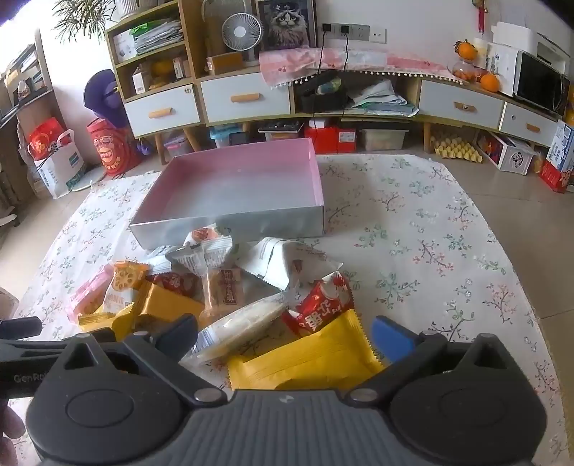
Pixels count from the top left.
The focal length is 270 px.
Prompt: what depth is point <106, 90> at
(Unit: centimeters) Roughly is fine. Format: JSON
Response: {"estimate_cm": 89}

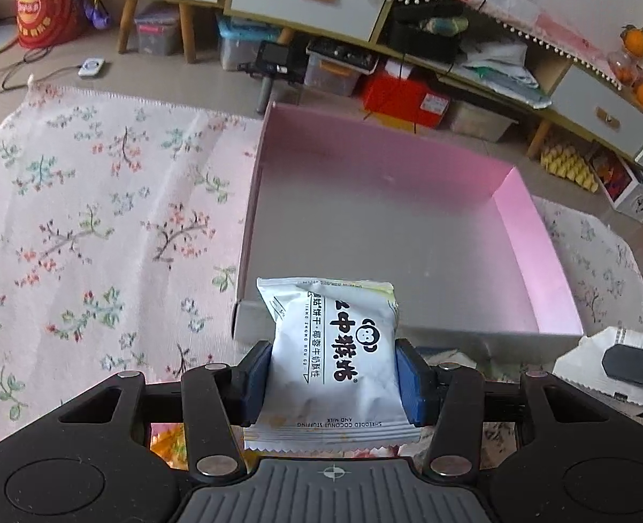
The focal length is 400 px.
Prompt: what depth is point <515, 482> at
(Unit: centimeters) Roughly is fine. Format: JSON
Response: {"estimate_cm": 5}

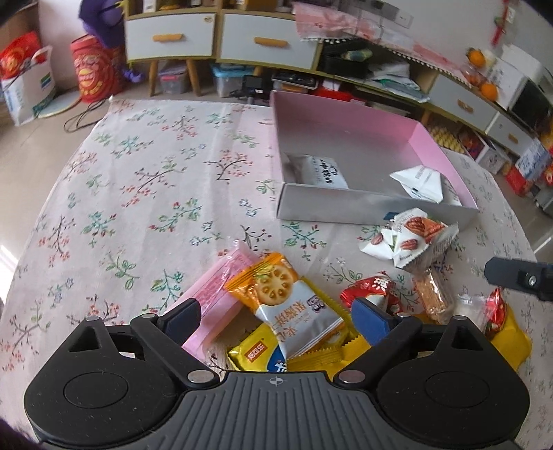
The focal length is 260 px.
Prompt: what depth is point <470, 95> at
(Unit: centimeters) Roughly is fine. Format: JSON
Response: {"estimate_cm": 84}

